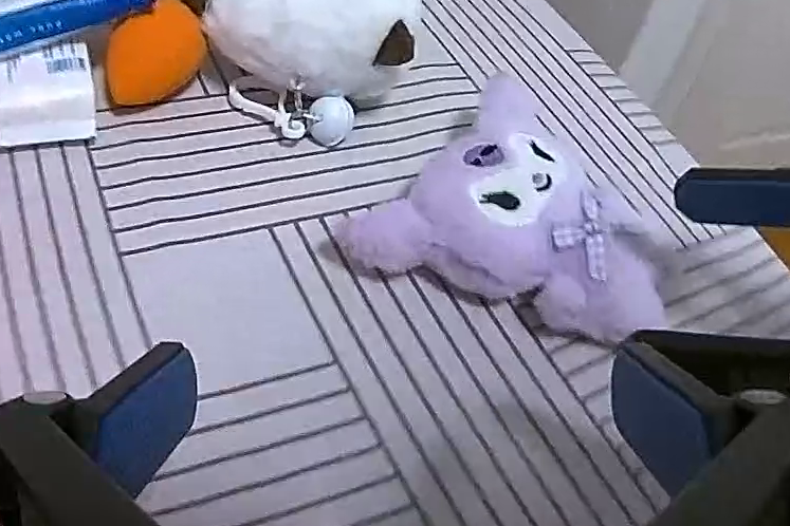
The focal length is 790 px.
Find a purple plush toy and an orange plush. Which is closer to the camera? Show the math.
Purple plush toy: at (508, 212), depth: about 25.9 cm
Orange plush: at (155, 51), depth: about 28.9 cm
Compare the depths: 25.9 < 28.9
Answer: purple plush toy
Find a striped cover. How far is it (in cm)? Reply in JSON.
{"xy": [402, 423], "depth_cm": 22.8}
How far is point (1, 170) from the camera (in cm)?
26.1
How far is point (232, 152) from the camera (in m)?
0.295
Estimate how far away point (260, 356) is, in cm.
23.4
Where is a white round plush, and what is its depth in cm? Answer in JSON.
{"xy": [302, 7], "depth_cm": 28.3}
